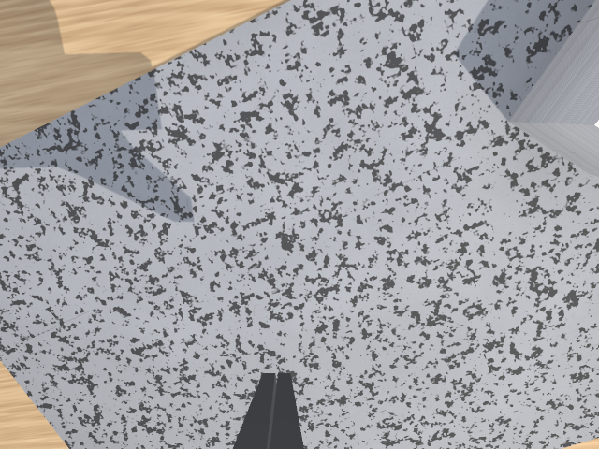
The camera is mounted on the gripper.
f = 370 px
### i need the depth for the surface at 351,109
A: 256 millimeters
B: 156 millimeters
B

### Estimate depth: the surface at 429,423.
A: 106 millimeters
B: 386 millimeters
C: 203 millimeters
D: 735 millimeters
C

### At what distance from the camera does the surface at 85,232 appear?
A: 320 millimeters
B: 95 millimeters
C: 52 millimeters
D: 174 millimeters
D

